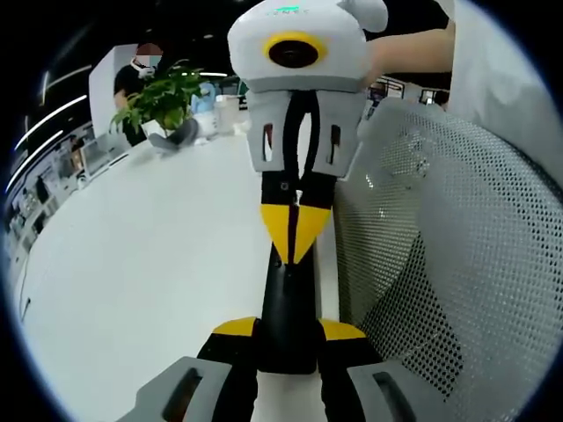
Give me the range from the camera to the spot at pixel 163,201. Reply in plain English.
The spot at pixel 163,201 has a depth from the camera of 250 millimetres.
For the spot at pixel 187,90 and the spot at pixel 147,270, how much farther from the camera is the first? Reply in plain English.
Along the optical axis, the spot at pixel 187,90 is offset behind the spot at pixel 147,270 by 259 millimetres.
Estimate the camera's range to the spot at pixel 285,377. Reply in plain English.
The camera depth at the spot at pixel 285,377 is 93 millimetres.
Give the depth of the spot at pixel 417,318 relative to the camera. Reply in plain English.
The depth of the spot at pixel 417,318 is 110 millimetres.
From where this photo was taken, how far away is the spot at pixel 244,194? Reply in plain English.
Judging by eye, the spot at pixel 244,194 is 256 millimetres from the camera.
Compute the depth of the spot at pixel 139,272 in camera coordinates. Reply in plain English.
In camera coordinates, the spot at pixel 139,272 has a depth of 150 millimetres.
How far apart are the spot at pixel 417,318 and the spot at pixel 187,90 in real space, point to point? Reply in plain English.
The distance separating the spot at pixel 417,318 and the spot at pixel 187,90 is roughly 738 millimetres.
